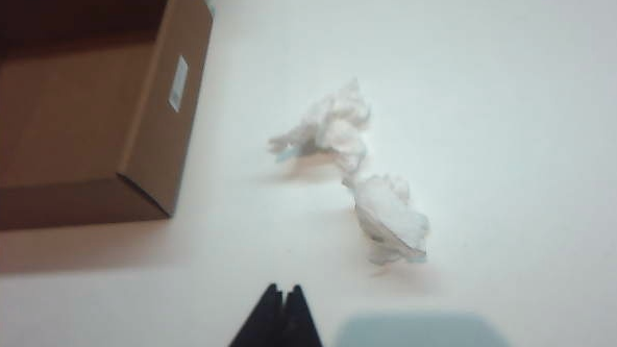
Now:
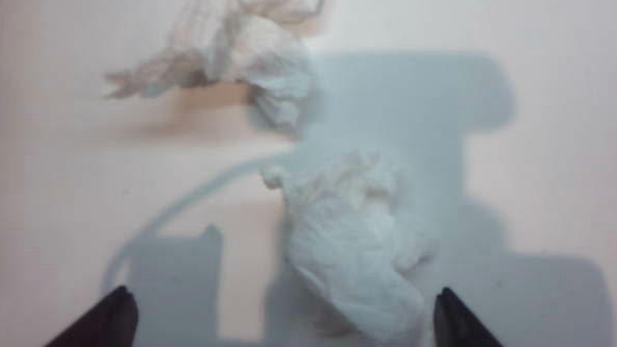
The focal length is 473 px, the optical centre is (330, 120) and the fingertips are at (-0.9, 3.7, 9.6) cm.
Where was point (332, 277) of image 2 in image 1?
[378, 207]
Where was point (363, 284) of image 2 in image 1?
[392, 211]
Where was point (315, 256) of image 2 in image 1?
[369, 200]
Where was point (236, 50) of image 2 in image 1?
[328, 132]
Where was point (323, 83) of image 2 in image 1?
[370, 152]
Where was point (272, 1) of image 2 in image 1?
[345, 111]
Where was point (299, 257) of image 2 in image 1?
[361, 201]
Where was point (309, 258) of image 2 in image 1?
[366, 201]
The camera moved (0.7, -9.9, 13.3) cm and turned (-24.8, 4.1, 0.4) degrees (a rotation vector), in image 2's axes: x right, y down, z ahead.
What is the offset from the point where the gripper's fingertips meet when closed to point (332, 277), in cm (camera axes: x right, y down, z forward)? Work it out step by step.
Same point in image 1: (378, 207)
Lens distortion: small
Corrected for the turn = (378, 207) rotated by (24.8, -4.1, -0.4) degrees = (344, -1)
Disparity in y = -1 - 277 = -278 px
Pixels from centre = -1 - 120 = -121 px
Depth = (focal length × move down - pixels from centre × move ahead) / disparity = (473 × (-9.9) - (-121) × 13.3) / (-278) = (-4682.7 - (-1609.3)) / (-278) = -3073.4 / (-278) = 11.1 cm
Right of the camera = (x - centre x) × depth / focal length = (332 - 330) × 11.1 / 473 = 0.0 cm
Down from the camera = (y - centre y) × depth / focal length = (277 - 120) × 11.1 / 473 = 3.7 cm
From the fingertips = (right, down, depth) - fingertips = (0.0, 3.7, 11.1) - (-0.9, 3.7, 9.6) = (0.9, 0.0, 1.5) cm
Would the fingertips close on that exact spot? maybe
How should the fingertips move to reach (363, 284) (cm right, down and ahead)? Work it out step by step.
Same point in image 1: (392, 211)
Lens distortion: small
Corrected for the turn = (392, 211) rotated by (24.8, -4.1, -0.4) degrees = (358, 3)
Disparity in y = 3 - 284 = -281 px
Pixels from centre = 3 - 120 = -117 px
Depth = (focal length × move down - pixels from centre × move ahead) / disparity = (473 × (-9.9) - (-117) × 13.3) / (-281) = (-4682.7 - (-1556.1)) / (-281) = -3126.6 / (-281) = 11.1 cm
Right of the camera = (x - centre x) × depth / focal length = (363 - 330) × 11.1 / 473 = 0.8 cm
Down from the camera = (y - centre y) × depth / focal length = (284 - 120) × 11.1 / 473 = 3.8 cm
From the fingertips = (right, down, depth) - fingertips = (0.8, 3.8, 11.1) - (-0.9, 3.7, 9.6) = (1.7, 0.1, 1.5) cm
Would the fingertips close on that exact spot? maybe
